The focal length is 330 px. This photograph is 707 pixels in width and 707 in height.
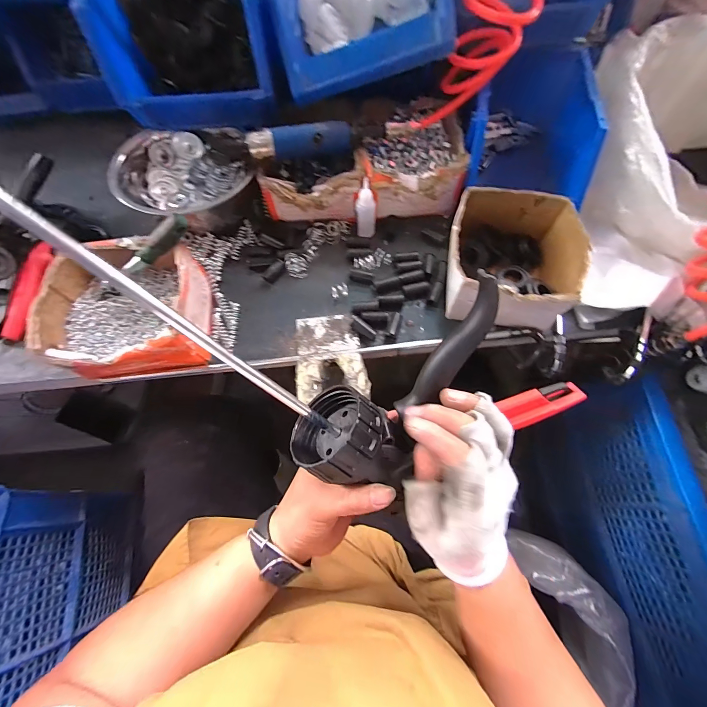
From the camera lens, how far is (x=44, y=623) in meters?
0.494

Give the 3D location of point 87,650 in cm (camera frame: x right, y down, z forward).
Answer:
(-22.0, 24.5, 27.1)

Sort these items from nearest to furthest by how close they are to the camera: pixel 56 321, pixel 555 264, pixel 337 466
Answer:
pixel 337 466, pixel 56 321, pixel 555 264

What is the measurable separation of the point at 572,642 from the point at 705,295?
1.862ft

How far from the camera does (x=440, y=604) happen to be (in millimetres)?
364

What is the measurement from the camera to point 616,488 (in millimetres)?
526

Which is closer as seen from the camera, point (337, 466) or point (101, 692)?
point (337, 466)

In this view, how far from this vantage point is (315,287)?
439mm

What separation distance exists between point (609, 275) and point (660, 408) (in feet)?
0.657

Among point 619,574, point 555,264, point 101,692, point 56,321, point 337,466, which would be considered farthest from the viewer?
point 619,574

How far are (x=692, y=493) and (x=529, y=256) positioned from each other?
0.349m

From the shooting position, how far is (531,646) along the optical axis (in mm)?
253

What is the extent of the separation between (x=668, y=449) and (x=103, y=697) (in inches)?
24.96

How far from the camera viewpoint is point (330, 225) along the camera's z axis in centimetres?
45.7

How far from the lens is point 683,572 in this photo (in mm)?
420

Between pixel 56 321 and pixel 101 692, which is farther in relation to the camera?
pixel 56 321

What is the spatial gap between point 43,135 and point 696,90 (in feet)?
3.427

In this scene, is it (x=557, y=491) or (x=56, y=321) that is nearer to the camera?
(x=56, y=321)

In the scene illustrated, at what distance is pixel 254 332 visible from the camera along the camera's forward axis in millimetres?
412

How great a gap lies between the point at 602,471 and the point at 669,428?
163 mm

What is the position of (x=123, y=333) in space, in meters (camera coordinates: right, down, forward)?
(-0.272, -0.024, 0.389)

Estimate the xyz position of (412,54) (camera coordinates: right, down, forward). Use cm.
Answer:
(6.7, -33.9, 37.2)

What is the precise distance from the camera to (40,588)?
0.501 meters
